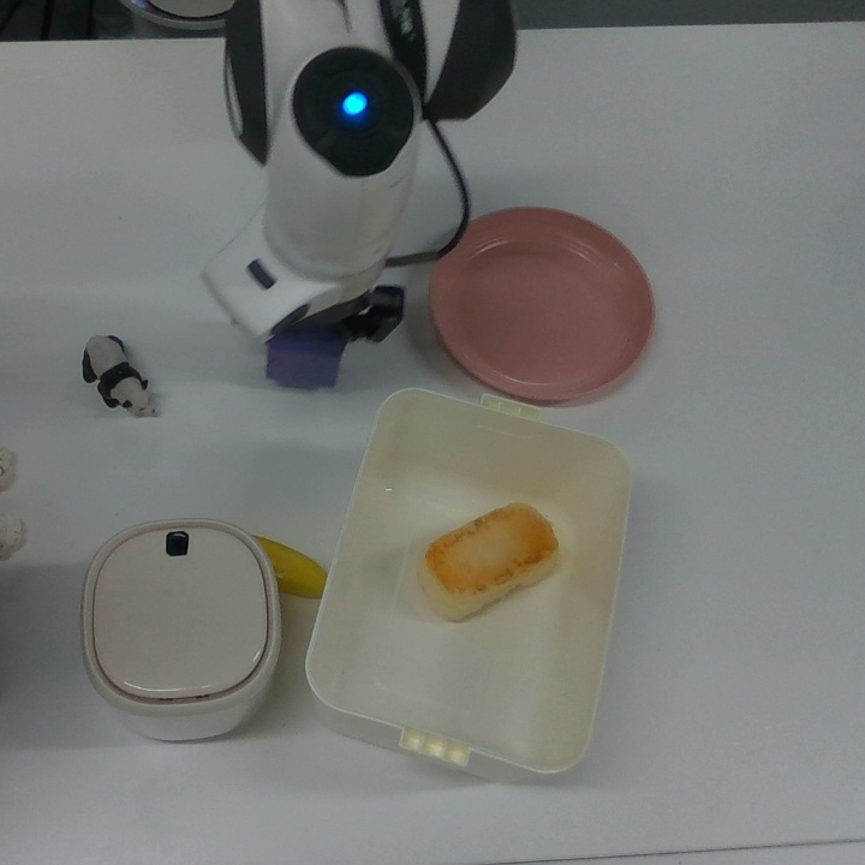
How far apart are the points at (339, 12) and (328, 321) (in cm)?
22.9
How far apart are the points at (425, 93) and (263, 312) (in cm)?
17.0
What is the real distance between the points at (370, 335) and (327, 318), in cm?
9.3
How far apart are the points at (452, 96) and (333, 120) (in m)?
0.122
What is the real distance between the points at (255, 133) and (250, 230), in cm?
8.0
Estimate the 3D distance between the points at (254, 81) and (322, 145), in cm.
8.5
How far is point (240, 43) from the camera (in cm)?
63.6
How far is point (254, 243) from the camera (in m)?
0.707
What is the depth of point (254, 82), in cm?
63.0
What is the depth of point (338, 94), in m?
0.577
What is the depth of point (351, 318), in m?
0.873
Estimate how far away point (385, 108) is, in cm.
57.8
